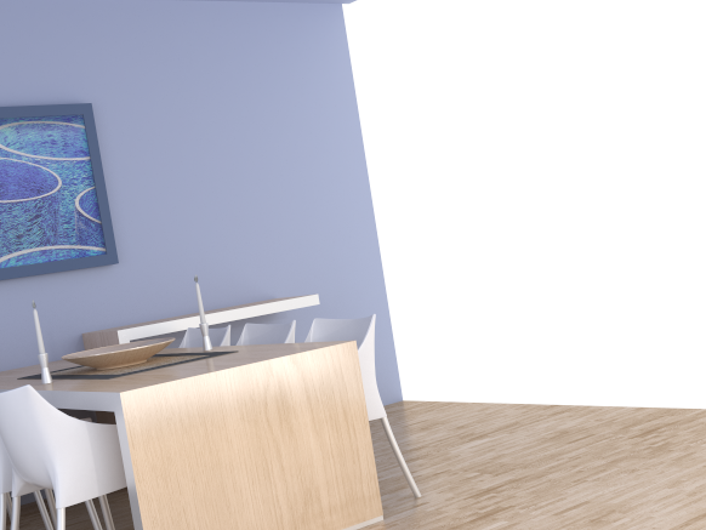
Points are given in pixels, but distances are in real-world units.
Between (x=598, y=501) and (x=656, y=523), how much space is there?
40cm

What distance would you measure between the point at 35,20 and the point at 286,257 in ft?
6.66

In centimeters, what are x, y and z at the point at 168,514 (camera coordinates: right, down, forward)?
(-63, 85, 364)

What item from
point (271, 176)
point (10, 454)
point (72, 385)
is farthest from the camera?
point (271, 176)

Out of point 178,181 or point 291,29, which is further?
point 291,29

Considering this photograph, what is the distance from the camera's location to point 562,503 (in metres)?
4.01

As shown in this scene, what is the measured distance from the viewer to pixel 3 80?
5.84 metres

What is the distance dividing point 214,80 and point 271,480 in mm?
3371

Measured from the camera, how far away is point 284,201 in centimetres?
685

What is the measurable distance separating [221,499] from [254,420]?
30 cm

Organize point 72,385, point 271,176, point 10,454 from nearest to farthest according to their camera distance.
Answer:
point 10,454 < point 72,385 < point 271,176

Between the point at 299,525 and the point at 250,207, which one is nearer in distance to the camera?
the point at 299,525

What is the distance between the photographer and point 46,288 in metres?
5.88

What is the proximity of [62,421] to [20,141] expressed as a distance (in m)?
2.60

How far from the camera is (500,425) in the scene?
5.83m

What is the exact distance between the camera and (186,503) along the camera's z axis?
12.1 feet

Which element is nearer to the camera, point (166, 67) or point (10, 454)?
point (10, 454)

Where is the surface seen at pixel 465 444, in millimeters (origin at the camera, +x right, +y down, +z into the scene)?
(572, 916, 5441)

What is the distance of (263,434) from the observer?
390cm

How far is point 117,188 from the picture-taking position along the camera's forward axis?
6177 millimetres

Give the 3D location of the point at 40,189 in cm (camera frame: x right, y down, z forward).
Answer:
(-168, -40, 583)

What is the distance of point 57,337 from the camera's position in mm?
5887

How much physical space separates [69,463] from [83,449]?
0.07 m
